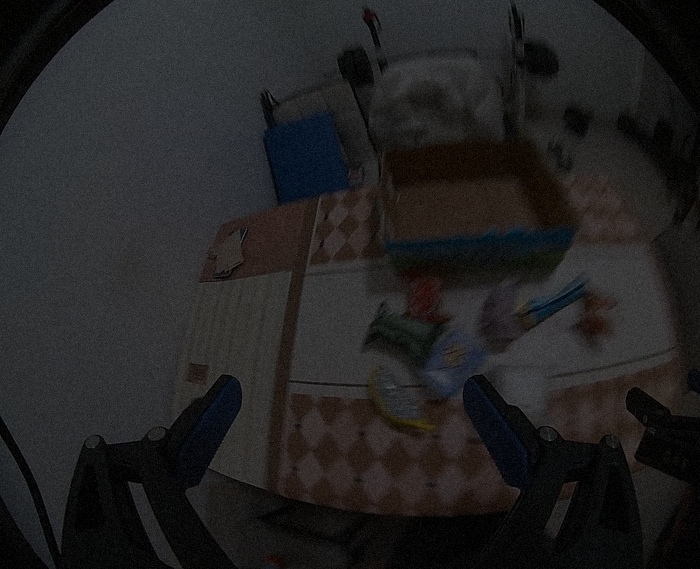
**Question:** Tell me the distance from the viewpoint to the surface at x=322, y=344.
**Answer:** 46.4 centimetres

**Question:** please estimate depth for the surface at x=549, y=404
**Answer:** 30.5 centimetres

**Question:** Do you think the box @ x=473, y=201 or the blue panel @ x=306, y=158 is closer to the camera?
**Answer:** the box

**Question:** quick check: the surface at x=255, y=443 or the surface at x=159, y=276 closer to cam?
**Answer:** the surface at x=255, y=443

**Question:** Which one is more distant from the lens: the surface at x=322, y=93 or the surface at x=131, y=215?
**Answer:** the surface at x=322, y=93

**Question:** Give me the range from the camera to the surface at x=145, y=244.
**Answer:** 48.0 centimetres

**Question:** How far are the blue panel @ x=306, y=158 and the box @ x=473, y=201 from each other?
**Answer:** 71.0 centimetres

